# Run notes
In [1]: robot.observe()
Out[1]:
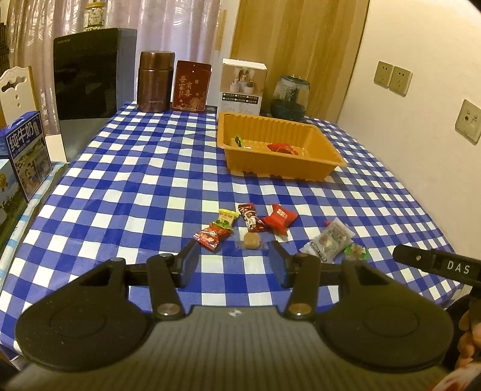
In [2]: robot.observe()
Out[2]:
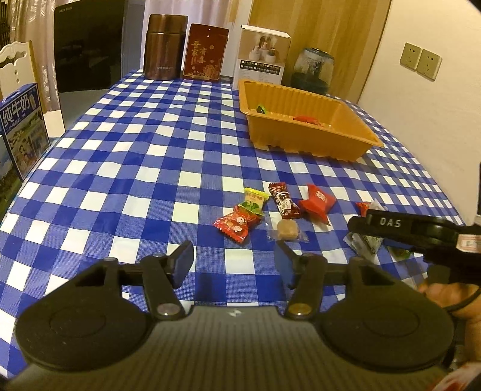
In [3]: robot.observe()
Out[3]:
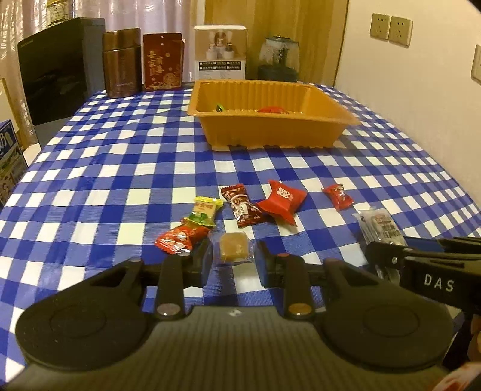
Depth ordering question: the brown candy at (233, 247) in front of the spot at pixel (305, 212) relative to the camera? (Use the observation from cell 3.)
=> Yes.
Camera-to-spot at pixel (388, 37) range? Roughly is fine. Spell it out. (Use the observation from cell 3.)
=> Forty-three centimetres.
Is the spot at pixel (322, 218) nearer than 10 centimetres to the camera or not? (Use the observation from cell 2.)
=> No.
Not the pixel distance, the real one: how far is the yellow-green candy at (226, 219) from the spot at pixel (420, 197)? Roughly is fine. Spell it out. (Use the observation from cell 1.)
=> Fifty-seven centimetres.
